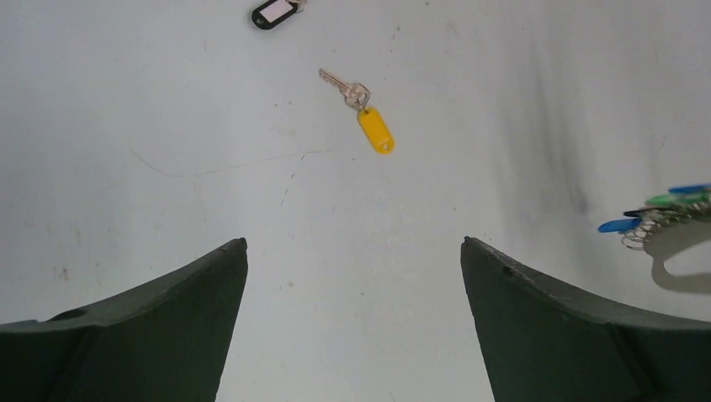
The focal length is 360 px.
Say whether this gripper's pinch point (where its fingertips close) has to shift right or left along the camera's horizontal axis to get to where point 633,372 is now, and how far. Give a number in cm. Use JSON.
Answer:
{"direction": "right", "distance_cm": 4.6}

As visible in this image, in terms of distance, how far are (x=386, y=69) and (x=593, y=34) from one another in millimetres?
294

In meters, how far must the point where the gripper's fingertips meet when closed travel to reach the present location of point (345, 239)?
0.190

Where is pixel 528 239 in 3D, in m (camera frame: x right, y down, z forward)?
(0.191, 0.043, 0.402)

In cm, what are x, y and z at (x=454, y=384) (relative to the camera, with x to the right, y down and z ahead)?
(9.7, 18.6, 36.3)

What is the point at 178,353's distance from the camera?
0.091 m

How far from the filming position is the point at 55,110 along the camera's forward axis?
275 millimetres

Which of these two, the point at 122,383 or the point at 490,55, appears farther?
the point at 490,55

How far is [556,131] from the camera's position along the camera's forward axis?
424 millimetres

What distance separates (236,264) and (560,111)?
431 mm

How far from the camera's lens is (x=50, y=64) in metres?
0.276

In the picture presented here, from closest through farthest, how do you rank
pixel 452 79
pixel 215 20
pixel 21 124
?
pixel 21 124 → pixel 215 20 → pixel 452 79

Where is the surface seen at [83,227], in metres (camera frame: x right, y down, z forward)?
(-0.212, 0.020, 0.276)

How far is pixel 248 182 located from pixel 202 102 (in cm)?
7.9

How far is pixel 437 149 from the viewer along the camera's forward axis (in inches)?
14.71

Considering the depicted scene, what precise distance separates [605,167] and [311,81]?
0.374m

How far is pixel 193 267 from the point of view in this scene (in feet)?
0.356

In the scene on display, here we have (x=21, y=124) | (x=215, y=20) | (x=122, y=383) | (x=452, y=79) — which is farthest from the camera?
(x=452, y=79)

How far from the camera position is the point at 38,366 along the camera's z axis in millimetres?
53

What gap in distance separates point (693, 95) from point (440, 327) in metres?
0.496

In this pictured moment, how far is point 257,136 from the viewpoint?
32.0 centimetres

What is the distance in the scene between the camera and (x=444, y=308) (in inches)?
14.37

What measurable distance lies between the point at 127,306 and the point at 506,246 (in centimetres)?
38.0

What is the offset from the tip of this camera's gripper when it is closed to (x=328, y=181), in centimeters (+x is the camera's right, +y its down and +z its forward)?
(-2.6, -3.8, 18.7)

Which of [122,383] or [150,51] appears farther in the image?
[150,51]

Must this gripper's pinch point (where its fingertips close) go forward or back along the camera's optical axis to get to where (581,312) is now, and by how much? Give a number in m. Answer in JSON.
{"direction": "back", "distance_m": 0.077}

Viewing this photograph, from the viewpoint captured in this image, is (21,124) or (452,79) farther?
(452,79)
